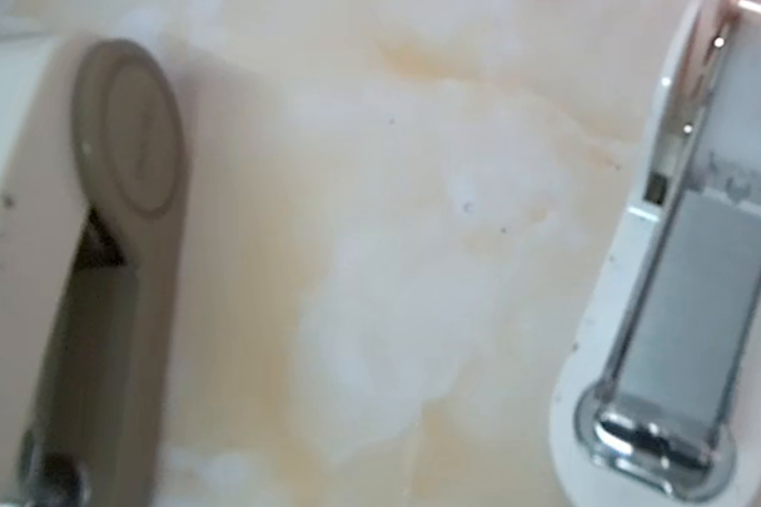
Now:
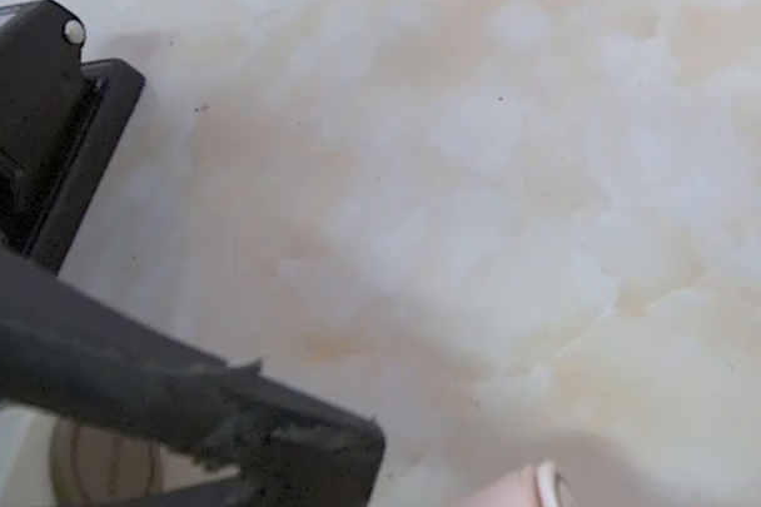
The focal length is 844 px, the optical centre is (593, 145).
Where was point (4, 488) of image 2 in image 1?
[17, 144]
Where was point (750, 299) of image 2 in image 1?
out of view
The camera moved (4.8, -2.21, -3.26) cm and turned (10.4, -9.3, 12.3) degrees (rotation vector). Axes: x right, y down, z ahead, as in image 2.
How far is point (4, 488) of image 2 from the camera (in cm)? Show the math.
In image 1: (17, 144)
Lens distortion: small, but non-square pixels can throw off triangulation
Depth ≈ 13.2 cm
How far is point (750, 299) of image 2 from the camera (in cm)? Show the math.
In image 1: out of view, so can't triangulate
Depth ≈ 15.2 cm
